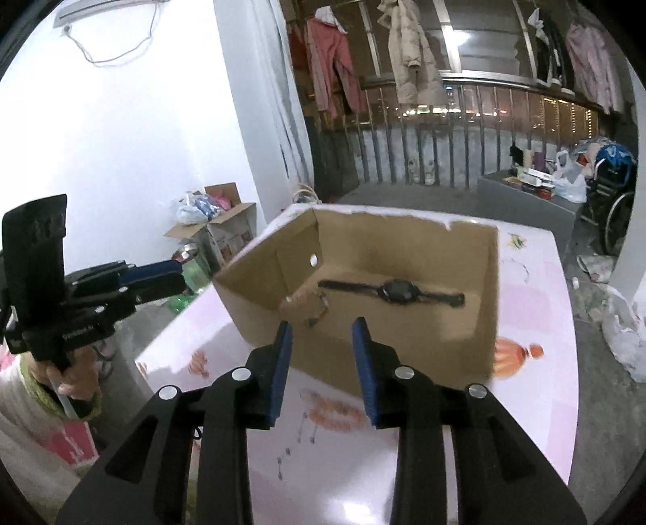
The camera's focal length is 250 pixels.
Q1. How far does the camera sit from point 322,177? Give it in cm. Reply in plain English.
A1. It's about 209.6 centimeters away.

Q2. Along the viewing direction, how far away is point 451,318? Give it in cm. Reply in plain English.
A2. Roughly 30.0 centimeters from the viewpoint.

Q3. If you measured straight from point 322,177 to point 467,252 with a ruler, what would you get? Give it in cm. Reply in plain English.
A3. Looks like 196.8 centimeters.

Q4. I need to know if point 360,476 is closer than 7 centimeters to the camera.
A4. Nope

